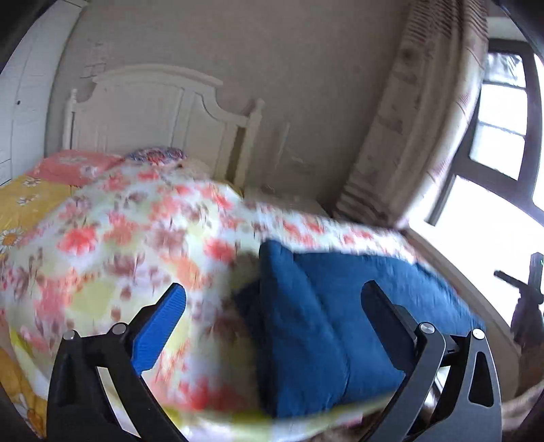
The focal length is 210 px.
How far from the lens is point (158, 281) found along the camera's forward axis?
248 millimetres

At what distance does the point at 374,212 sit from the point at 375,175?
8.68 inches

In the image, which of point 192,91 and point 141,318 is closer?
point 141,318

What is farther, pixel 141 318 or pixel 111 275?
pixel 111 275

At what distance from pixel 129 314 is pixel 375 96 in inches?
65.71

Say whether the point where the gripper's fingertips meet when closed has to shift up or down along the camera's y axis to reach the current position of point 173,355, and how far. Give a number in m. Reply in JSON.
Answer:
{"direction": "down", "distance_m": 0.115}

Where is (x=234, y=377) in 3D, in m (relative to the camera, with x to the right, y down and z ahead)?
(-0.046, 0.180, 0.196)

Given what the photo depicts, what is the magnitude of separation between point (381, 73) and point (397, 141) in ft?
2.03

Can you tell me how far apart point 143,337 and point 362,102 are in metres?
1.58

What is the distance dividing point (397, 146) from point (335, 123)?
1.535ft

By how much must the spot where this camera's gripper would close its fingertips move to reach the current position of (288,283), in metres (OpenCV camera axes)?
(0.020, 0.041, 0.135)

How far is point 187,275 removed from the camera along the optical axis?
297 mm

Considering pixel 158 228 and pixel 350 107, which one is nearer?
pixel 158 228

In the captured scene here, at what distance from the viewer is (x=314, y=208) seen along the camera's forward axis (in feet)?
4.25

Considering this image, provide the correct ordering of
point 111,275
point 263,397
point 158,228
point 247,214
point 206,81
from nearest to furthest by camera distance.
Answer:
point 263,397
point 111,275
point 158,228
point 247,214
point 206,81

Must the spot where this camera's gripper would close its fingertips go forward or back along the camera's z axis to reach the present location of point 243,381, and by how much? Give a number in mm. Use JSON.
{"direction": "forward", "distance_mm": 64}

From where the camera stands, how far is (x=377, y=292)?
0.10 m

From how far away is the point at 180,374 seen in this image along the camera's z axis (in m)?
0.17

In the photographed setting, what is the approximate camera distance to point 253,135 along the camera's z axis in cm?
118.0

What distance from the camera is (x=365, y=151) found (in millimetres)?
1123

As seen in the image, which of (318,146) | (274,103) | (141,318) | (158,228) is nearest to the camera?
(141,318)

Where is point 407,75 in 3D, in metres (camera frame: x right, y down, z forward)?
(0.840, -0.933, 0.860)

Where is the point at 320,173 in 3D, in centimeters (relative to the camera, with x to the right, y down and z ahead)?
(32.5, -35.7, 140.2)

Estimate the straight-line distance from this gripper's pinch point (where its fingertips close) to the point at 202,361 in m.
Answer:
0.17

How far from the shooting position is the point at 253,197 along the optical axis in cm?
116.9

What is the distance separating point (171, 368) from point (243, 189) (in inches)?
45.81

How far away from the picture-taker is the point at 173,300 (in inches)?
3.66
